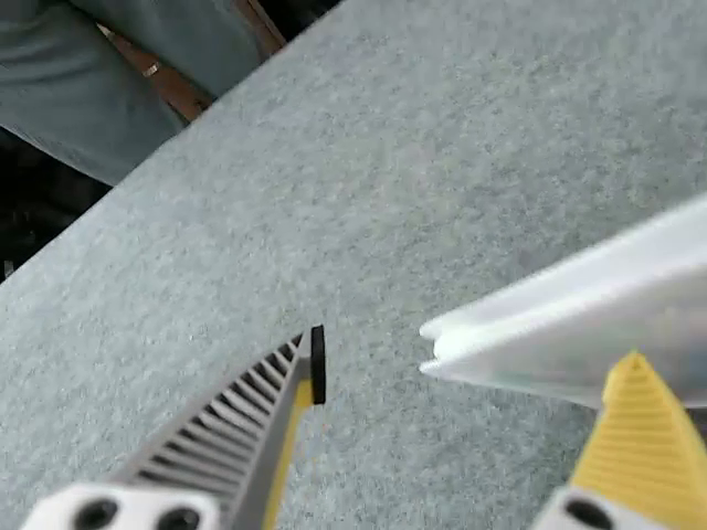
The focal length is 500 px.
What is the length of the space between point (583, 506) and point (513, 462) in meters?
0.217

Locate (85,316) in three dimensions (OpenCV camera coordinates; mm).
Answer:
(-237, 54, 466)

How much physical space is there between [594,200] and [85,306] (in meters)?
0.434

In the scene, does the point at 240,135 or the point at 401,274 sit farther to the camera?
the point at 240,135

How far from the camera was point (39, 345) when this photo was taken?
18.76 inches

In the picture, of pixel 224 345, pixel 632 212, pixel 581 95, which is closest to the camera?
pixel 632 212

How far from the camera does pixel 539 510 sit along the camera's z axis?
0.839 ft

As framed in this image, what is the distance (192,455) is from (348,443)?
0.242m

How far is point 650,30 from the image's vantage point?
0.339 meters

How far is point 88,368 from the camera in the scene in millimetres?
436

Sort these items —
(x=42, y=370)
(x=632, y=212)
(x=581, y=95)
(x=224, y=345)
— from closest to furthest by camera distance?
(x=632, y=212)
(x=581, y=95)
(x=224, y=345)
(x=42, y=370)

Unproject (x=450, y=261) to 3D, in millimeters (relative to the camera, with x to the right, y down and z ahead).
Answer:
(72, 2, 333)

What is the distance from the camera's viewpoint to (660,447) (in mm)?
89

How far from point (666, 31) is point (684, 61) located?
29mm

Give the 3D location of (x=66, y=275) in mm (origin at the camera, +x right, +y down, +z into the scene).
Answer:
(-275, 18, 503)

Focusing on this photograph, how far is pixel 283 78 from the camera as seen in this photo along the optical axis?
48.6cm

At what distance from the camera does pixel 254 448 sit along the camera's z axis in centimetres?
8.8

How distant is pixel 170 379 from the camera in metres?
0.393

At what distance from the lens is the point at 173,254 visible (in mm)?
450

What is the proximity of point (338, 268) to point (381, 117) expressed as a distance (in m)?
0.134

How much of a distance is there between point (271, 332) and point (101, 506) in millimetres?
300

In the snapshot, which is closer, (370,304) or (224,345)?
(370,304)

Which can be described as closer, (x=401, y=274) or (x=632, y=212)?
(x=632, y=212)
